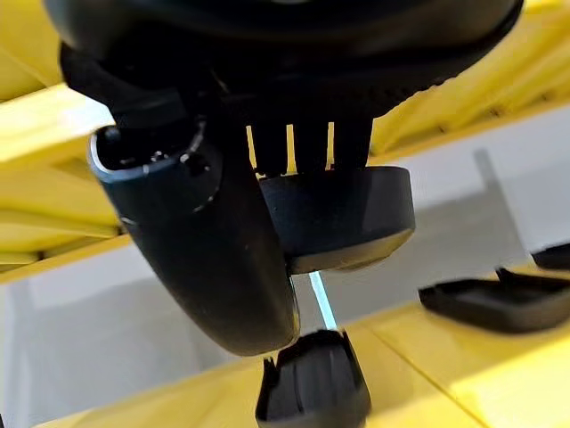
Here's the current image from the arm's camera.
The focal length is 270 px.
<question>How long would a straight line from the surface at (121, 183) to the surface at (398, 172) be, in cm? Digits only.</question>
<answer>9.1</answer>
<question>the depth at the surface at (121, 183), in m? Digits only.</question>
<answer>0.051</answer>
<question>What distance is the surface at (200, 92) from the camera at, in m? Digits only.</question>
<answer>0.054</answer>
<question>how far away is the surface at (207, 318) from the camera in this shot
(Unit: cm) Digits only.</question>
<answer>7.0</answer>
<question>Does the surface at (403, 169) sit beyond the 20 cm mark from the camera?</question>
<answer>No.</answer>
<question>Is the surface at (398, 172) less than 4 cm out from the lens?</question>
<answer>No.</answer>
